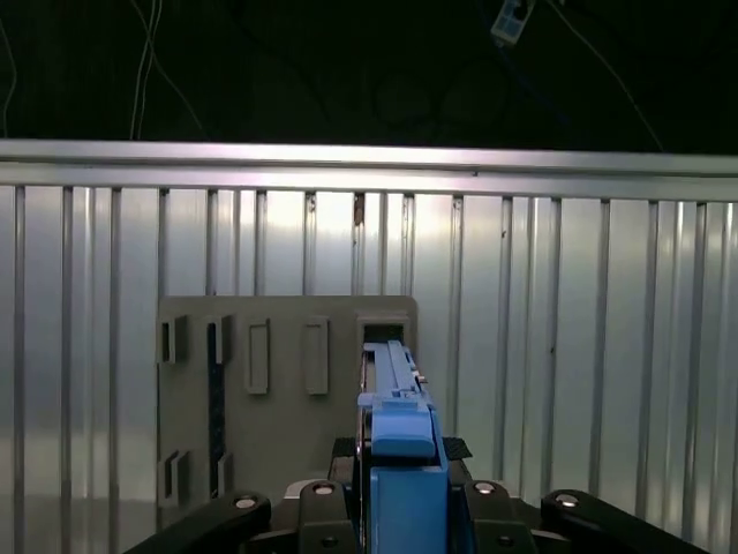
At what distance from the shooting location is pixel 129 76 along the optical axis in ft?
3.967

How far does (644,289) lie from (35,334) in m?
0.504

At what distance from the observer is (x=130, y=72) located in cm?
120.9

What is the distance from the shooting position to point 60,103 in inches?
47.76

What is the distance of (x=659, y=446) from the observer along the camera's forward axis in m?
0.374

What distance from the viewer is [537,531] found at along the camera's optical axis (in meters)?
0.108

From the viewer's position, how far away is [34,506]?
1.246 feet

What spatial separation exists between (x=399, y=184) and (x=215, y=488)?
0.912ft

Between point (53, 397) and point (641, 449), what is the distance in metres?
0.492

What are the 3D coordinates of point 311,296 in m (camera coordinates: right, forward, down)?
(-0.043, 0.364, 0.011)

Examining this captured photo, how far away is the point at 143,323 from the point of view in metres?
0.376

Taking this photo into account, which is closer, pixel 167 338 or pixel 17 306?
pixel 167 338

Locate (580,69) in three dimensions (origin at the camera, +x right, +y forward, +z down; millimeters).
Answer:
(565, 1195, -559)

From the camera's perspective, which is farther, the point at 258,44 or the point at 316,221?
the point at 258,44

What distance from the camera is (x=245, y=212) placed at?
1.224ft

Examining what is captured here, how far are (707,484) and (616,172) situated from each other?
0.879ft

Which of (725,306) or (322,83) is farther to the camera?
(322,83)
